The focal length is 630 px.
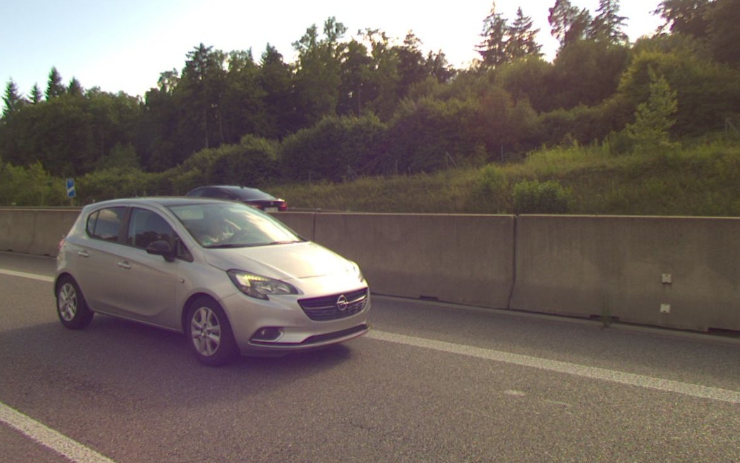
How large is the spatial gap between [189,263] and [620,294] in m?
4.77

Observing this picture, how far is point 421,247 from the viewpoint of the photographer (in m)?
9.04

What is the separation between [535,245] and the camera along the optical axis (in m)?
8.04

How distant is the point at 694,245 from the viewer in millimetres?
6970

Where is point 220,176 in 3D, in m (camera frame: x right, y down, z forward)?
(-14.39, -5.16, 59.96)

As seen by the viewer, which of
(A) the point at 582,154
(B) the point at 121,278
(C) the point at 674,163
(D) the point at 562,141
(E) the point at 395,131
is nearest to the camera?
(B) the point at 121,278

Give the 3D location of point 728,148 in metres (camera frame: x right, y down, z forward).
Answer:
(16.28, -3.72, 29.85)

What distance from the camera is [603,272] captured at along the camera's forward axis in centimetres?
755

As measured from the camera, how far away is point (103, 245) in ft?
21.7

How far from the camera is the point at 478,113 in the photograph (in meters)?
43.7

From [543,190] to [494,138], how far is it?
44.8 feet

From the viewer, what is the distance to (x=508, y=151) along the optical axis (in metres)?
42.9

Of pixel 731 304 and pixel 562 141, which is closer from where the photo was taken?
pixel 731 304

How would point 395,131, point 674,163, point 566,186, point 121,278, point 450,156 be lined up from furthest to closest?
point 395,131 → point 450,156 → point 566,186 → point 674,163 → point 121,278

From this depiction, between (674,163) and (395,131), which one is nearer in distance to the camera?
(674,163)

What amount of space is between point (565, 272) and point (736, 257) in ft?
5.83

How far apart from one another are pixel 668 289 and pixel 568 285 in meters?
1.09

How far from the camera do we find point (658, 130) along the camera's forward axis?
2934 centimetres

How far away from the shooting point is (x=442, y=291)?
8.69 meters

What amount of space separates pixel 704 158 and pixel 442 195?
12234mm

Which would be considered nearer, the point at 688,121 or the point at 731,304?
the point at 731,304

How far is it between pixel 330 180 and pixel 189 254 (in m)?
42.9

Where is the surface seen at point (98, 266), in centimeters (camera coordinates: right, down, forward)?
(-285, 36, 654)
